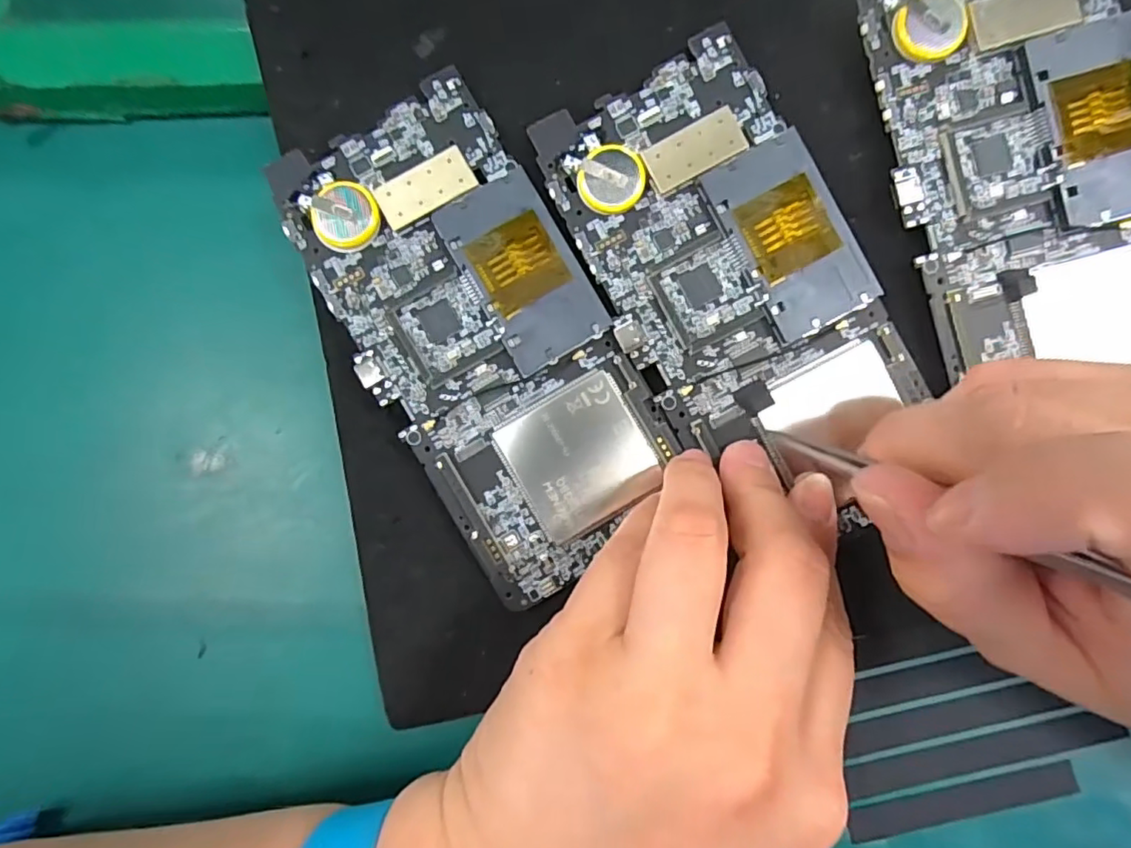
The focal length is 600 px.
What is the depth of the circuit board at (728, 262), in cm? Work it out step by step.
Edges: (651, 73), (853, 449)
Physical size ~ 12.9 cm
Size in the image = sqrt((853 - 651)**2 + (449 - 73)**2) = 427 px
Distance from the camera = focal length * physical size / size in the image = 600 * 12.9 / 427 = 18.1 cm
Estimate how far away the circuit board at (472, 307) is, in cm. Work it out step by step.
Edges: (336, 141), (581, 574)
Physical size ~ 15.1 cm
Size in the image = sqrt((581 - 336)**2 + (574 - 141)**2) = 498 px
Distance from the camera = focal length * physical size / size in the image = 600 * 15.1 / 498 = 18.2 cm
